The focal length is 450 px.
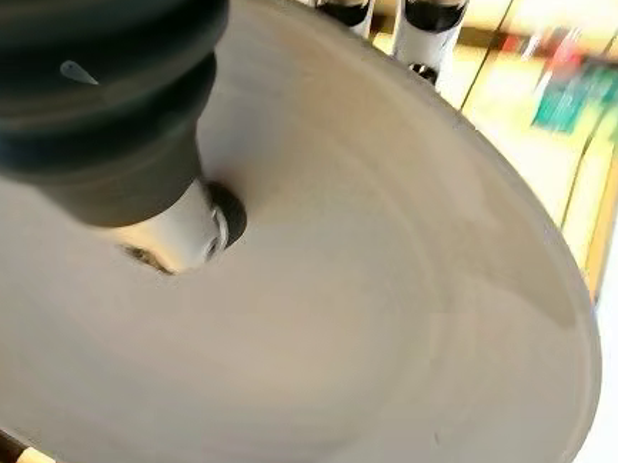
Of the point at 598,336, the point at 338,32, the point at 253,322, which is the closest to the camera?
the point at 338,32

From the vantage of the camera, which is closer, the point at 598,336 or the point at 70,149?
the point at 70,149

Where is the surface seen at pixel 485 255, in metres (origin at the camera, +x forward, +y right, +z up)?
(0.106, 0.040, -0.005)

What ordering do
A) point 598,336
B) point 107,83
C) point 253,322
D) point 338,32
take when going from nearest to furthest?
point 107,83, point 338,32, point 598,336, point 253,322

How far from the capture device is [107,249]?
0.156 m

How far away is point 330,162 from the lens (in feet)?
0.357

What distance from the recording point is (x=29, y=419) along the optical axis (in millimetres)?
186

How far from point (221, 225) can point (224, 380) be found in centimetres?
9.2

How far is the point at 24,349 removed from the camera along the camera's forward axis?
176 millimetres

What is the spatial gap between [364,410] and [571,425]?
65 millimetres

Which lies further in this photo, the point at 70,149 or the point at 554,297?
the point at 554,297

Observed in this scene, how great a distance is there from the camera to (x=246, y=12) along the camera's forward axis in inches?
3.04

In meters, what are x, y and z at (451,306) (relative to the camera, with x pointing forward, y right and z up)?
(0.127, 0.039, -0.020)

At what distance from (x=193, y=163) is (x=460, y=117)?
4.9 centimetres

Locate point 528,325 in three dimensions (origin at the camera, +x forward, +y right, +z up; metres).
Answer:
(0.114, 0.052, -0.022)

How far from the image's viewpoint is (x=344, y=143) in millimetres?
101

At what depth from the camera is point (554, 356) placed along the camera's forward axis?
116 mm

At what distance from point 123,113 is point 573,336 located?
10.6cm

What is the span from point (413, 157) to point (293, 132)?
0.029 m

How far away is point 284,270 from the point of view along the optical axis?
144 millimetres

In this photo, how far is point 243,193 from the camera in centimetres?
12.8

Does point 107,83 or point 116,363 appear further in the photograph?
point 116,363

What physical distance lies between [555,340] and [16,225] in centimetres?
16.5
